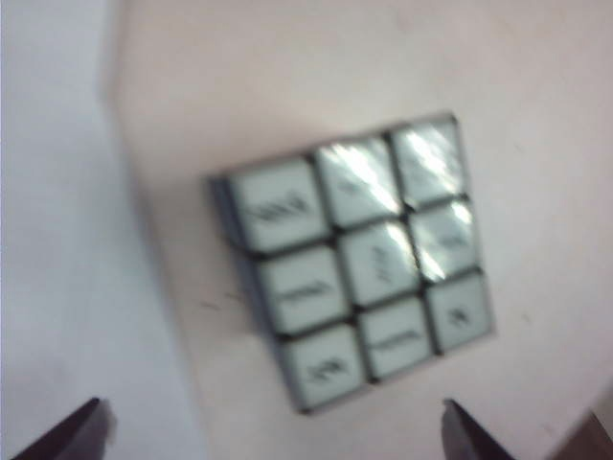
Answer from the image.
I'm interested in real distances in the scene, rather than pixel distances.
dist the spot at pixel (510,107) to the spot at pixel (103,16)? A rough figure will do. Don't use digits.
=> Six inches
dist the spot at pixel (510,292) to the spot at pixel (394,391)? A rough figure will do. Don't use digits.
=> Three inches
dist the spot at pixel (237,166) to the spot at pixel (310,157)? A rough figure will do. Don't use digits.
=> Two inches
